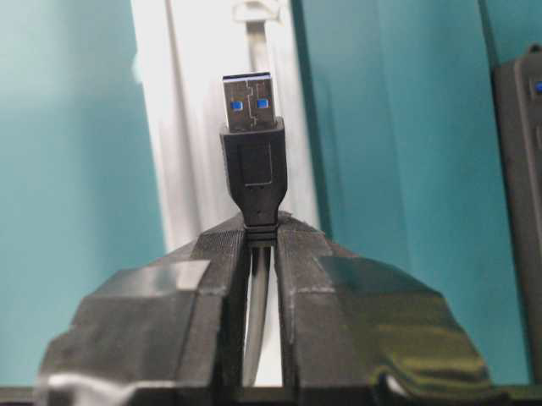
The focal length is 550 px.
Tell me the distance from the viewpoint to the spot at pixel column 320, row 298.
about 8.1 cm
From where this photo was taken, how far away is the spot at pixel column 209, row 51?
about 21.9 cm
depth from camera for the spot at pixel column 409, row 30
about 24.1 cm
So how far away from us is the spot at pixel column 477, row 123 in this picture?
about 24.7 cm
